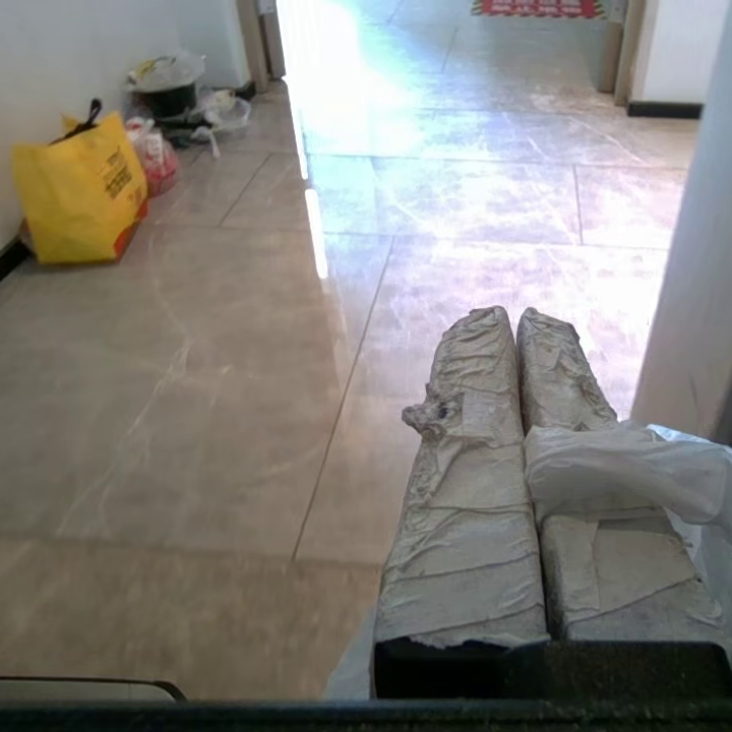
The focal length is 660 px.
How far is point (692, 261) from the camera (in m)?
0.45
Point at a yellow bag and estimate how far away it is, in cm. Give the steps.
Pixel: (80, 179)
Opposite edges: (68, 135), (102, 261)
Size in the image = √((102 − 68)² + (261 − 135)²) = 131 px
True size ≈ 24.9 cm
Distance from the camera = focal length × true size ÷ size in the image = 660 × 24.9 ÷ 131 = 125.5 cm
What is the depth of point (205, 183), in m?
1.68
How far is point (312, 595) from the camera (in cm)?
82.5
